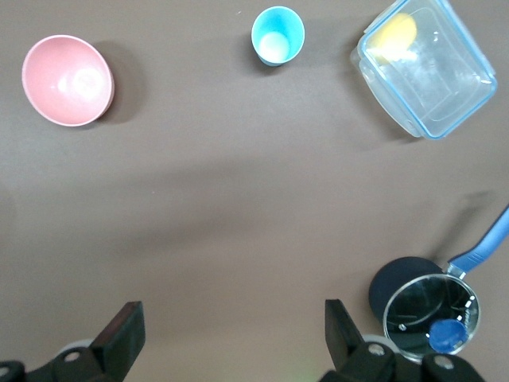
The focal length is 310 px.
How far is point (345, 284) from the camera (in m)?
0.613
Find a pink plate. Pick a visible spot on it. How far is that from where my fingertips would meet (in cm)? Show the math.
Where the fingertips would meet: pixel (236, 304), depth ~ 16.4 cm
Pink plate: pixel (66, 76), depth ~ 51.2 cm
Ahead = object depth - fingertip depth = 51.2 - 16.4 = 34.8 cm
Right of the fingertips ~ -30.8 cm
Down from the fingertips ~ -25.5 cm
Straight-line distance = sqrt(ahead**2 + right**2 + down**2) = sqrt(34.8**2 + (-30.8)**2 + (-25.5)**2) = 53.0 cm
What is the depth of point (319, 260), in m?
0.601
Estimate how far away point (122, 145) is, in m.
0.551
